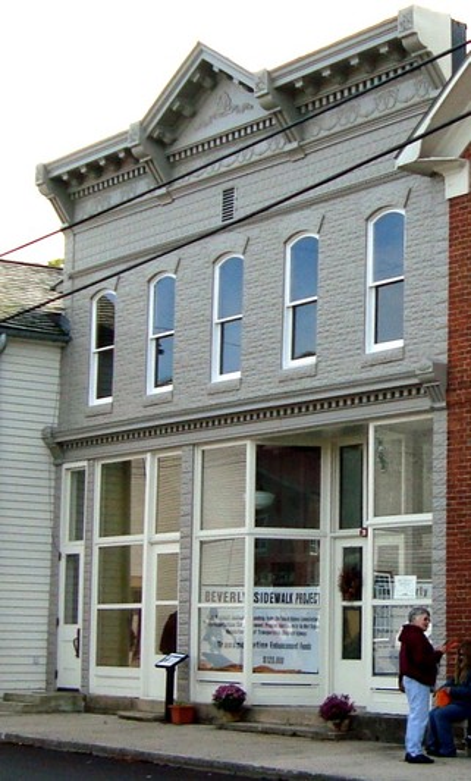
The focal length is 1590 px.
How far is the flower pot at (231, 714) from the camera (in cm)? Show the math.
Edges: (217, 712), (243, 712)
Actual size ≈ 34.8 cm
Size in the image = 243 - 217 = 26 px
Distance = focal length × actual size / size in the image = 1590 × 34.8 / 26 = 2128.2 cm
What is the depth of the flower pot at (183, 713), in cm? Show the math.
Edges: (170, 714), (196, 714)
Actual size ≈ 37.7 cm
Size in the image = 196 - 170 = 26 px
Distance = focal length × actual size / size in the image = 1590 × 37.7 / 26 = 2305.5 cm
